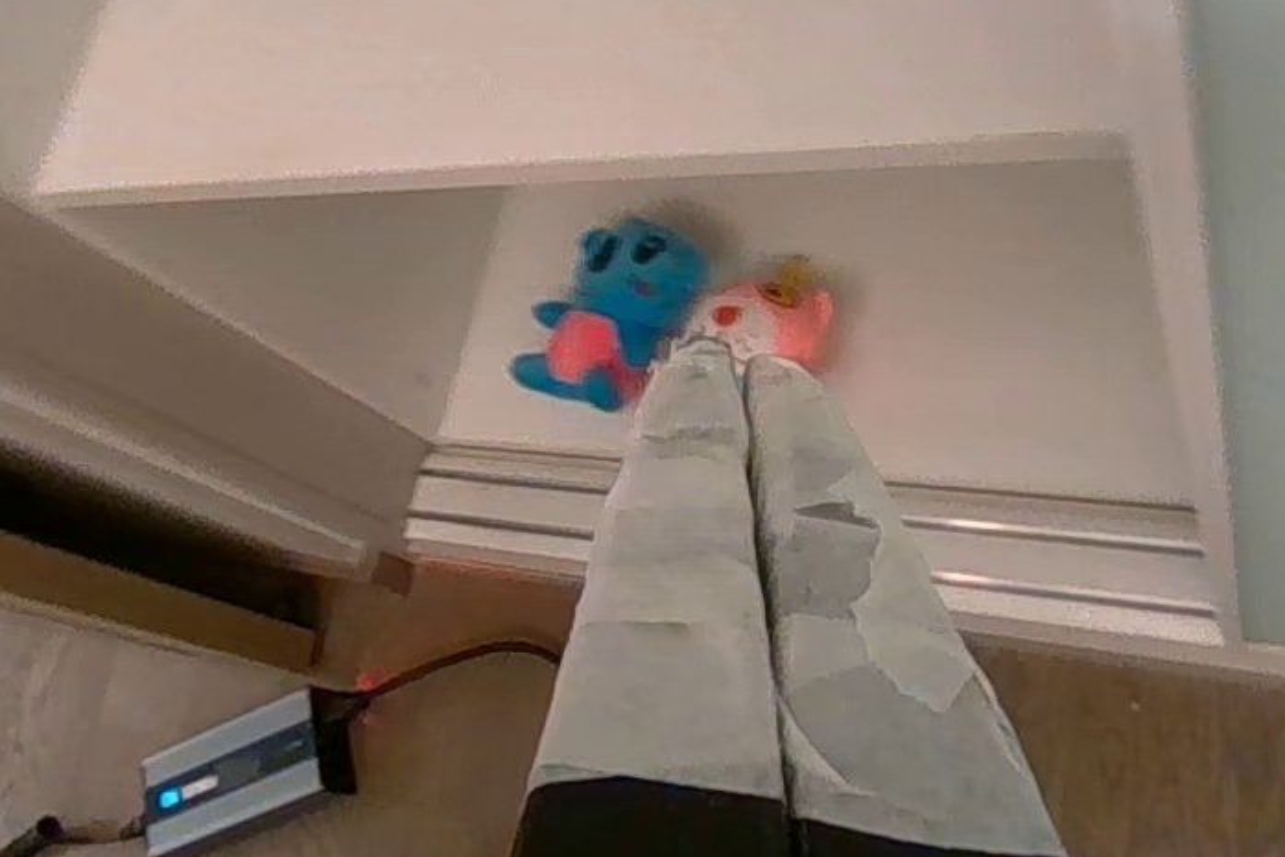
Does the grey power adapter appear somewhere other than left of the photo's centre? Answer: No
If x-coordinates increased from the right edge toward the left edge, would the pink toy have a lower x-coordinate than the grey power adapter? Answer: Yes
